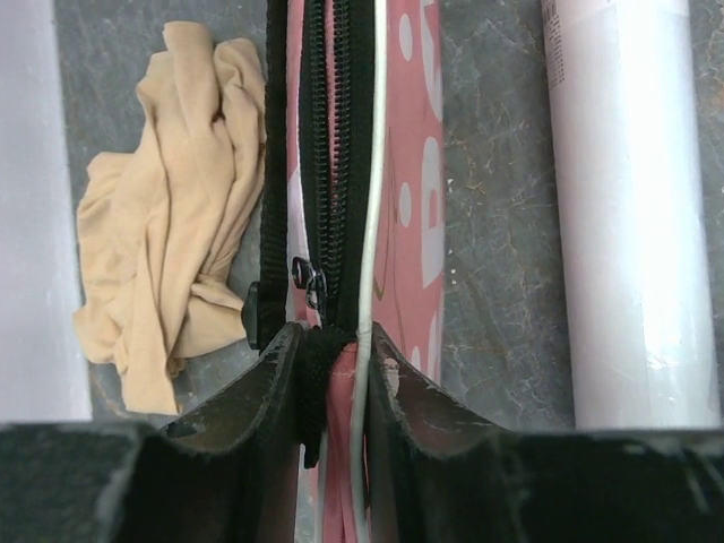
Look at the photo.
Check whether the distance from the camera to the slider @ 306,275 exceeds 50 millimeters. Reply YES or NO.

YES

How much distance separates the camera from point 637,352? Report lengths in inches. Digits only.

9.2

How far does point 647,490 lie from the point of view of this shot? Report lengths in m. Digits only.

0.032

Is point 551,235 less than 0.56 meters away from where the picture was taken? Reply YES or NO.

YES

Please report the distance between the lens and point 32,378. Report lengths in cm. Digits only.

49.2

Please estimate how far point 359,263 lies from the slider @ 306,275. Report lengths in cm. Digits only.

1.5

